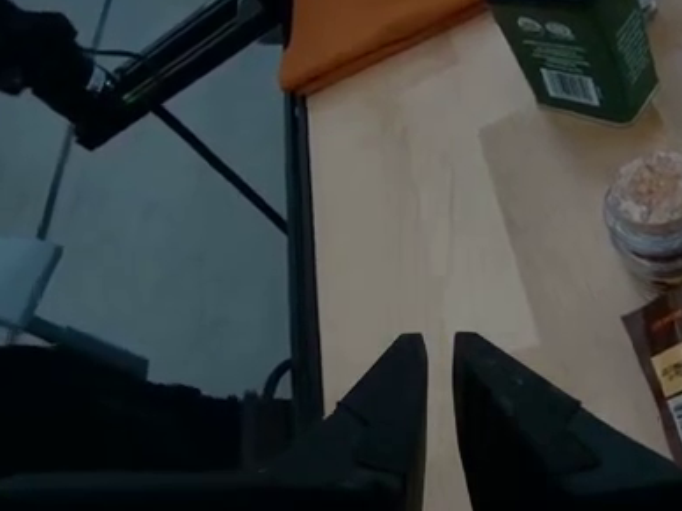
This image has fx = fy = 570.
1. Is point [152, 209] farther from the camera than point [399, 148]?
yes
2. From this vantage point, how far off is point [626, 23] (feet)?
0.8
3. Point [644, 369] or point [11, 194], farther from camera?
point [11, 194]
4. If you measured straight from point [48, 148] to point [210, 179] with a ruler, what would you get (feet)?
4.5
